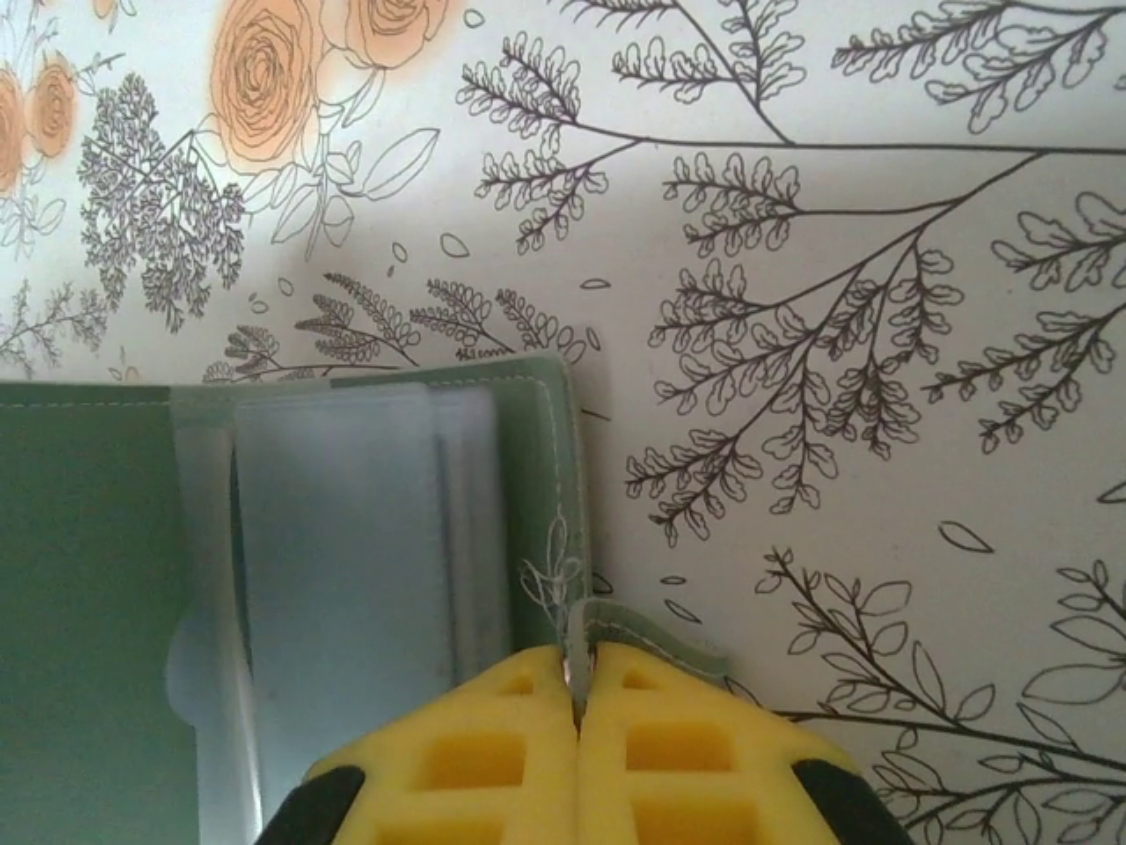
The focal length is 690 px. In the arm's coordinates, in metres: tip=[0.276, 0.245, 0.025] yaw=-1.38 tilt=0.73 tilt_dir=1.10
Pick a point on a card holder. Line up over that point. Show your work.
Card holder: at (354, 530)
Spot straight below the gripper: (621, 657)
Offset right in the picture ≈ -0.038 m
Offset up in the picture ≈ 0.019 m
Picture right, in the arm's axes = (cos(yaw), sin(yaw)) = (cos(-1.38), sin(-1.38)) = (0.190, -0.982)
Picture up, in the arm's axes = (-sin(yaw), cos(yaw)) = (0.982, 0.190)
Move = offset right × picture right + offset up × picture up = -0.038 × (0.190, -0.982) + 0.019 × (0.982, 0.190) = (0.011, 0.041) m
Target = tip + move = (0.276, 0.245) + (0.011, 0.041) = (0.287, 0.286) m
Distance to move = √(0.011² + 0.041²) = 0.042 m
Lined up to begin with (within 0.02 m)? 0.042 ≥ 0.02, so no
